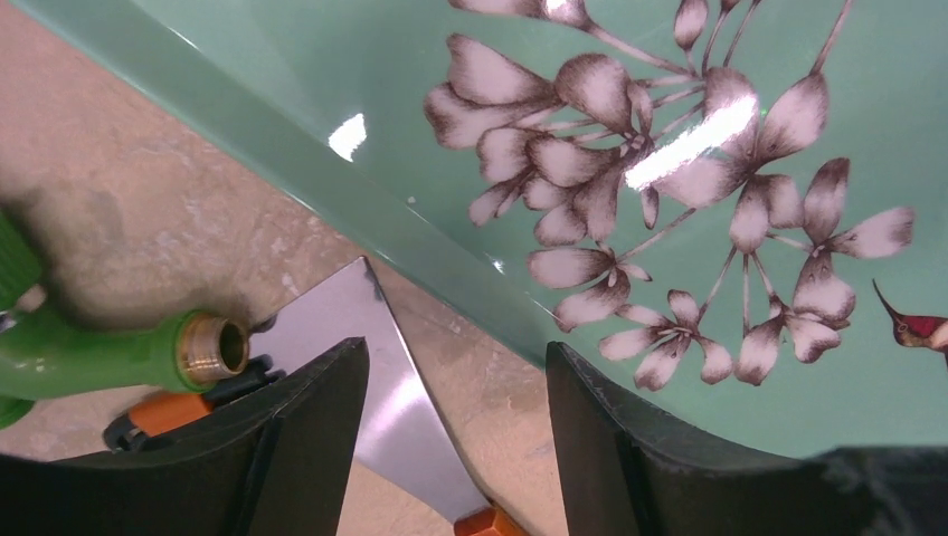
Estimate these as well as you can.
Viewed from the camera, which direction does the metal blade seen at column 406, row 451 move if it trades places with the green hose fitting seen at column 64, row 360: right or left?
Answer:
left
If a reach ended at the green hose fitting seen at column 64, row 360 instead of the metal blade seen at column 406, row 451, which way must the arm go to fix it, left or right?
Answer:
right
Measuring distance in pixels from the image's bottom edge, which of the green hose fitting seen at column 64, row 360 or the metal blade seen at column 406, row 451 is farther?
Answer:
the green hose fitting
